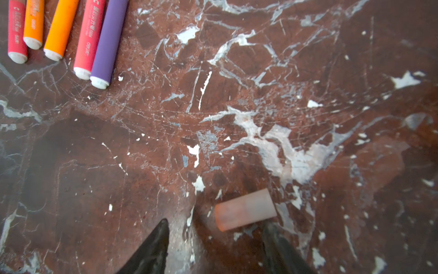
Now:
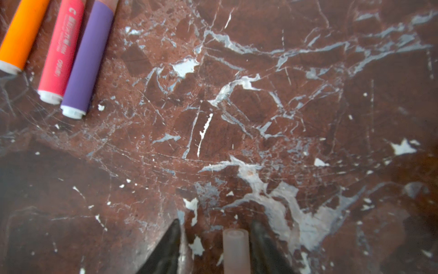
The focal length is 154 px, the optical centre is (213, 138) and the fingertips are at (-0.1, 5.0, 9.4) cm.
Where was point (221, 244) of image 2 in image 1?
[219, 182]
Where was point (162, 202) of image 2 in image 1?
[169, 149]
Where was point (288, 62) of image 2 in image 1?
[282, 14]
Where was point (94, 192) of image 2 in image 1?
[117, 146]
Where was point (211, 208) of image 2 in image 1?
[210, 152]
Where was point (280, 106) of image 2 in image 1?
[274, 56]
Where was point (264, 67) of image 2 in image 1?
[259, 22]
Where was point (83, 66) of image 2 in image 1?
[105, 44]
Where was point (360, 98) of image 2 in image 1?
[358, 37]
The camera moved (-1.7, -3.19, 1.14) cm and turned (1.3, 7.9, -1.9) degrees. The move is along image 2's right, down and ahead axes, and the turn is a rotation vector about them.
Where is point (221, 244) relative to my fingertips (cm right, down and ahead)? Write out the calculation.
Same point in image 1: (219, 182)
Lens distortion: small
Without the rotation = (219, 182) rotated by (-1.3, -7.9, 1.9) degrees = (196, 186)
Parallax in y = 186 - 244 = -58 px
Pixels from centre = 186 - 138 = 48 px
Depth = (focal length × move down - pixels from centre × move ahead) / parallax = (154 × (-3.19) - 48 × 1.14) / (-58) = (-491.26 - 54.72) / (-58) = -545.98 / (-58) = 9.4 cm
Right of the camera ≈ 0.5 cm
Down from the camera ≈ 6.1 cm
Offset = (right, down, depth) - fingertips = (0.5, 6.1, 9.4) - (-0.1, 5.0, 9.4) = (0.6, 1.1, 0.0) cm
Would closing now pinch that exact spot? yes
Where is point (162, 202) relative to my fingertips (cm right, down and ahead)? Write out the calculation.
Same point in image 1: (169, 149)
Lens distortion: small, but non-square pixels can throw off triangulation
Estimated depth ≈ 10.9 cm
Right of the camera ≈ -3.6 cm
Down from the camera ≈ 4.2 cm
Offset = (right, down, depth) - fingertips = (-3.6, 4.2, 10.9) - (-0.1, 5.0, 9.4) = (-3.5, -0.8, 1.5) cm
Would closing now pinch that exact spot? no
